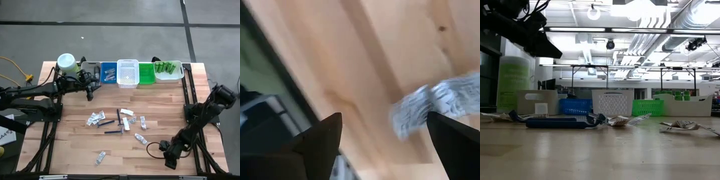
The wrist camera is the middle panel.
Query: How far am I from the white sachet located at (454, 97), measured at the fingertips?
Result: Approximately 43 millimeters.
